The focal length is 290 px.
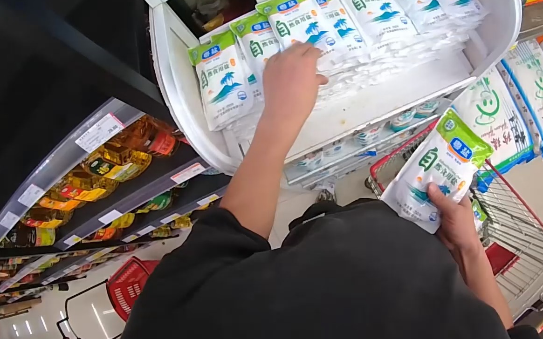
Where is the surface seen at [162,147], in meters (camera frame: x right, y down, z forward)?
(-0.280, -0.053, 0.694)

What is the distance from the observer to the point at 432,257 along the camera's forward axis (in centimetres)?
33.2

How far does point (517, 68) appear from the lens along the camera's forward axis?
841mm

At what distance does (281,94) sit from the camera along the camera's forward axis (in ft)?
1.328

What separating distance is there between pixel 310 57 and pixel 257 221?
0.261 meters

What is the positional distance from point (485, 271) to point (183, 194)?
111.2 centimetres

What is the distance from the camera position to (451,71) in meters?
0.556

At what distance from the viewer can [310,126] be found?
63.8 cm

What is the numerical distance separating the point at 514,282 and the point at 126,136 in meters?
1.262

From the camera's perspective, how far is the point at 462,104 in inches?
35.57

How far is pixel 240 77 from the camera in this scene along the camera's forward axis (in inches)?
19.88

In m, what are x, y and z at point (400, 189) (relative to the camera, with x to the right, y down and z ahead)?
(0.198, 0.033, 0.412)

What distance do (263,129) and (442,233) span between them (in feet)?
1.060

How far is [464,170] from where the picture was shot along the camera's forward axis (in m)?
0.358

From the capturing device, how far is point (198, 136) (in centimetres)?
41.1

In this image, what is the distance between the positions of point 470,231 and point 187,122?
1.488ft

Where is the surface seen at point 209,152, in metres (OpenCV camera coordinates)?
(-0.095, -0.025, 0.431)

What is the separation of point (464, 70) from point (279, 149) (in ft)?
1.688
